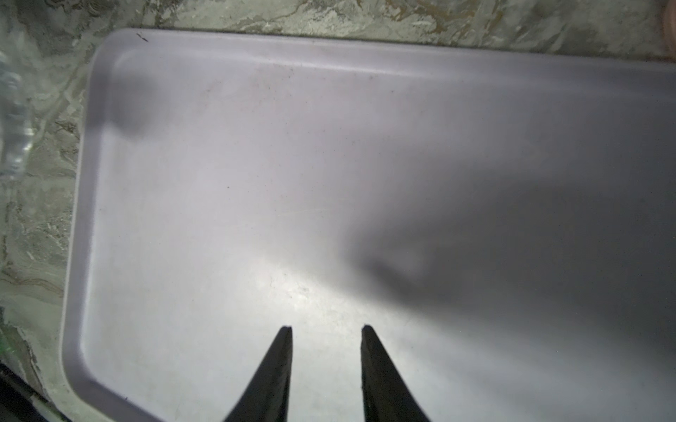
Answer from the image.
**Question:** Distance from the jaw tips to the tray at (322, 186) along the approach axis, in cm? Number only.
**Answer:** 7.1

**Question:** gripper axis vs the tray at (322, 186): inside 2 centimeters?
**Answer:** No.

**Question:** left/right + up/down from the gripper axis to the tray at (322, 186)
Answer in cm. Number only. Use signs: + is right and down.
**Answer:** (-0.5, -3.4)

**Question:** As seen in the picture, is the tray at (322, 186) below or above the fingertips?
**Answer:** Above.

